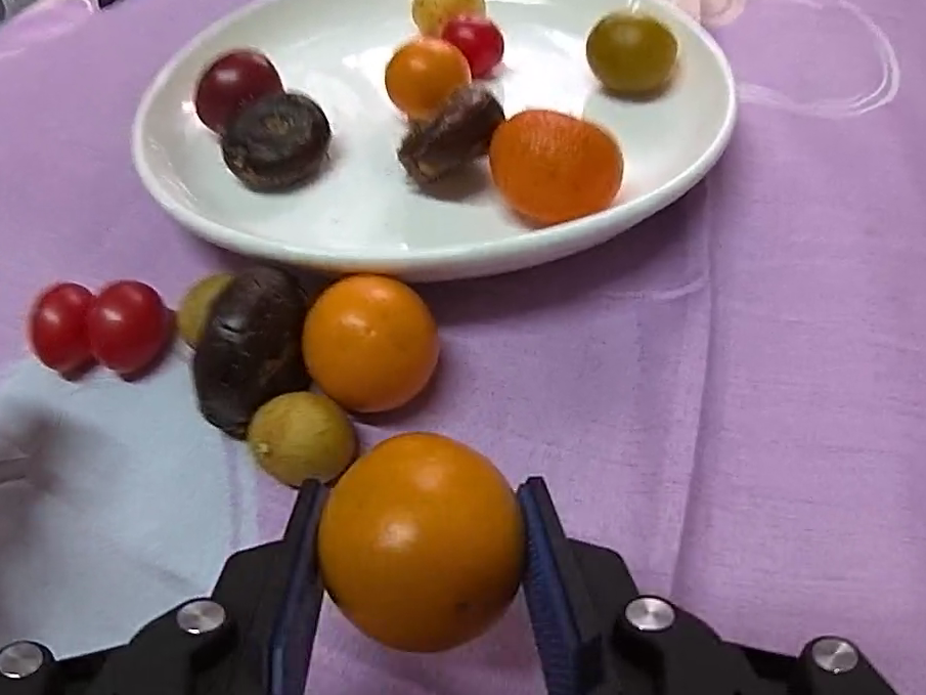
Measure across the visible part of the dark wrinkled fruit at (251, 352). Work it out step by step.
True size ~ 5.0 cm
Opposite edges: (240, 440), (263, 264)
Apparent size = sqrt((263 - 240)**2 + (440 - 264)**2) = 177 px
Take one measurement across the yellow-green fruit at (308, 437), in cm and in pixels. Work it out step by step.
True size ~ 2.8 cm
Opposite edges: (248, 446), (356, 431)
Apparent size = sqrt((356 - 248)**2 + (446 - 431)**2) = 109 px
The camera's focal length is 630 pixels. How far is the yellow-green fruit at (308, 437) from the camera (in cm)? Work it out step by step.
Depth = focal length * true size / apparent size = 630 * 2.8 / 109 = 16.2 cm
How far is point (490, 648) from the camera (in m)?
0.133
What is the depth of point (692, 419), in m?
0.161
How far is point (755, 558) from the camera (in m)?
0.134
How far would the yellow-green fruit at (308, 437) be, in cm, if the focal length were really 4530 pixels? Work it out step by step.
Depth = focal length * true size / apparent size = 4530 * 2.8 / 109 = 116.4 cm
